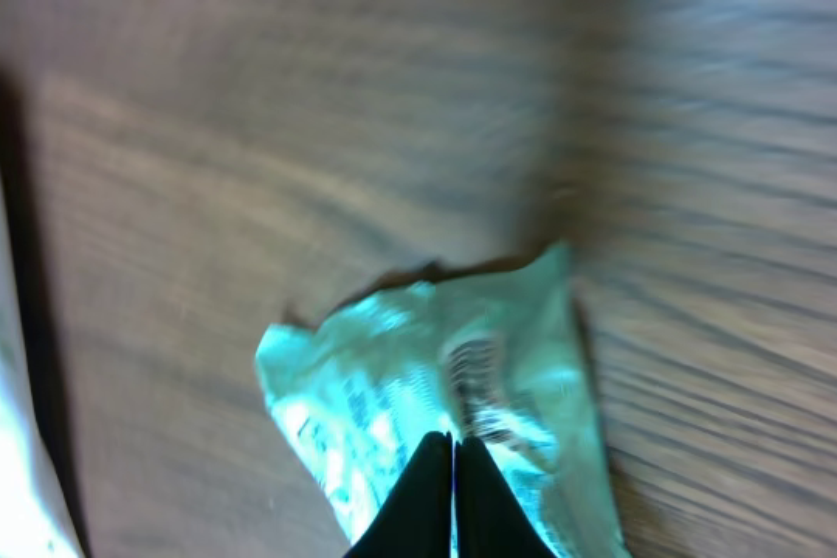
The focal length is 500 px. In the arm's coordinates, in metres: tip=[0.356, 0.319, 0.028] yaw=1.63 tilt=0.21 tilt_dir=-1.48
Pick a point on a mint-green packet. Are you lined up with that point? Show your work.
Mint-green packet: at (448, 355)
Spot straight below the gripper: (478, 382)
Error right in the picture ≈ -0.008 m
Error up in the picture ≈ 0.005 m
Picture right, in the arm's axes = (cos(yaw), sin(yaw)) = (cos(1.63), sin(1.63)) = (-0.059, 0.998)
Picture up, in the arm's axes = (-sin(yaw), cos(yaw)) = (-0.998, -0.059)
Move = error right * picture right + error up * picture up = -0.008 * (-0.059, 0.998) + 0.005 * (-0.998, -0.059) = (-0.005, -0.008) m
Target = tip + move = (0.356, 0.319) + (-0.005, -0.008) = (0.351, 0.311) m
Distance to move = sqrt((-0.005)^2 + (-0.008)^2) = 0.009 m
Lined up (within 0.02 m)? 0.009 < 0.02, so yes
